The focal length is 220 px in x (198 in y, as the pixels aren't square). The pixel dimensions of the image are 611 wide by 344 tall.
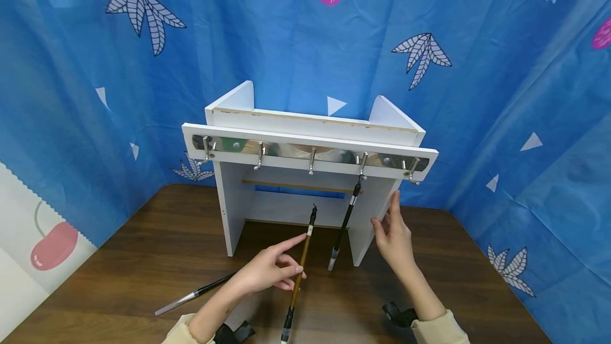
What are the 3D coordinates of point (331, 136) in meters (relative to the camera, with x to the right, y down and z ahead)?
(0.037, -0.059, 0.325)

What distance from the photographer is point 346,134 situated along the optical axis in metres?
0.323

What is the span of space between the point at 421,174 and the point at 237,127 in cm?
29.7

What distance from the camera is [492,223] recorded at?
61.1 cm

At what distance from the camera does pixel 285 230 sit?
22.54 inches

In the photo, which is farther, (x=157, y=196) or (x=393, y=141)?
(x=157, y=196)

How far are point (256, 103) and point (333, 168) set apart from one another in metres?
0.331

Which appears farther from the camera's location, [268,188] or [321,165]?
[268,188]

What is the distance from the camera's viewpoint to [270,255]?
36.7 centimetres

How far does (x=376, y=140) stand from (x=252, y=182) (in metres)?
0.340

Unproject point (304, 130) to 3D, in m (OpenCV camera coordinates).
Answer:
(-0.003, -0.068, 0.321)

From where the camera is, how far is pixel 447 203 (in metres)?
0.791

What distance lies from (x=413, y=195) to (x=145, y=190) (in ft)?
2.737

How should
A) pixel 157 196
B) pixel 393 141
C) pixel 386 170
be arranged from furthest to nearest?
pixel 157 196
pixel 386 170
pixel 393 141

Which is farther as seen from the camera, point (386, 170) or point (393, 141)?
point (386, 170)

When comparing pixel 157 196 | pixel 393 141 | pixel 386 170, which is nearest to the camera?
pixel 393 141

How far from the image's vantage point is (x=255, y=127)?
319mm

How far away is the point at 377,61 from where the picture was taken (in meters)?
0.515

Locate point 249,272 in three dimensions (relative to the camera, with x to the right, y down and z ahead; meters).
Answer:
(-0.089, 0.174, 0.341)

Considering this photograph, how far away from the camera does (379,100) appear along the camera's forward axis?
1.667ft

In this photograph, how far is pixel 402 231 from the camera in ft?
1.298

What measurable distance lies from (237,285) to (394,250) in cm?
27.1

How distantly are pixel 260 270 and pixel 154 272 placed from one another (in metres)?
0.312
